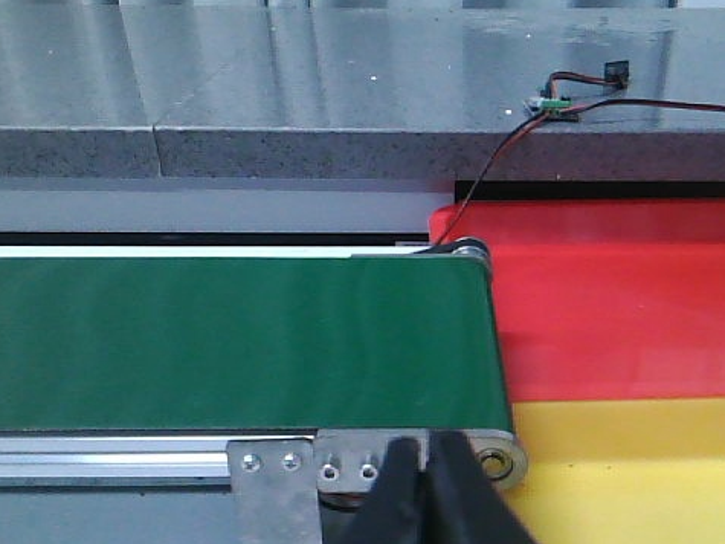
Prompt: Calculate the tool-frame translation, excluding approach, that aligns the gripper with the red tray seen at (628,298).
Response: Move the gripper 0.135 m right and 0.116 m down.

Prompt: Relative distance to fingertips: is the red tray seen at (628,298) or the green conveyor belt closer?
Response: The closer one is the green conveyor belt.

